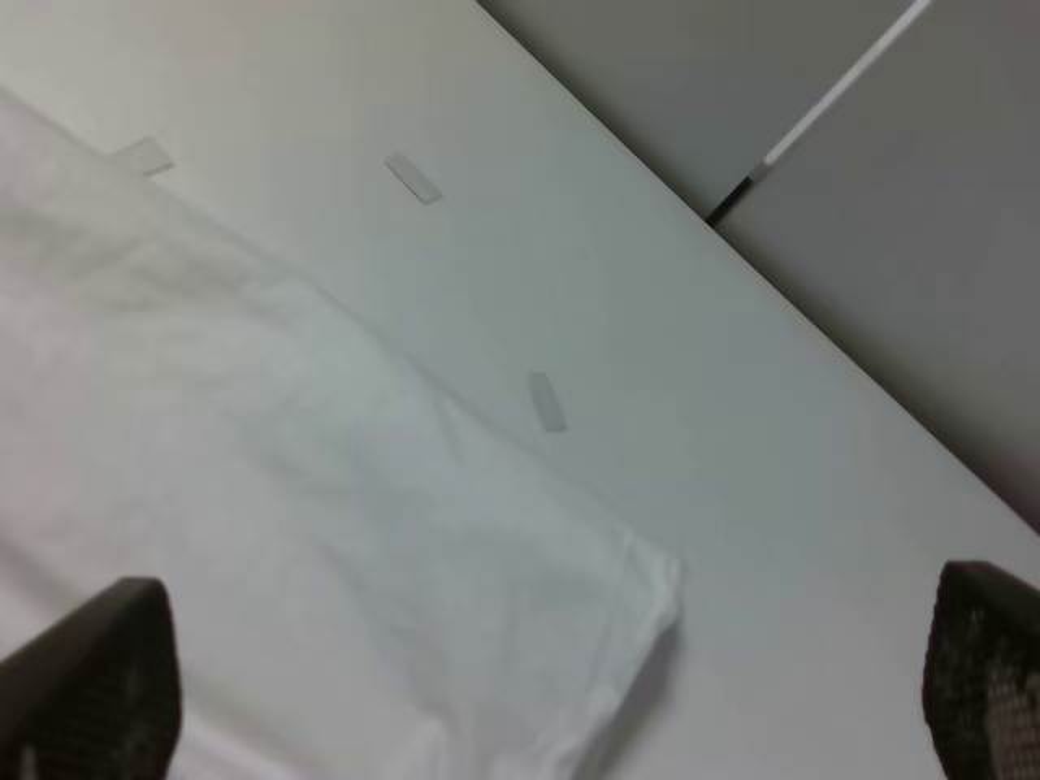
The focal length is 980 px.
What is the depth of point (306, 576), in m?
0.387
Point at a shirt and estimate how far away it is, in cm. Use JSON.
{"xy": [327, 489], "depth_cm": 40.5}
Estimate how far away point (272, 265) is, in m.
0.438
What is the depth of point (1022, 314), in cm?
50.4
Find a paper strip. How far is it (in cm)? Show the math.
Pixel: (548, 402)
Endpoints: (536, 372), (555, 431)
Span in the image = sqrt((555 - 536)^2 + (431 - 372)^2) = 62 px
Physical span: about 3.0 cm
Distance = focal length * physical span / span in the image = 980 * 3.0 / 62 = 47.4 cm
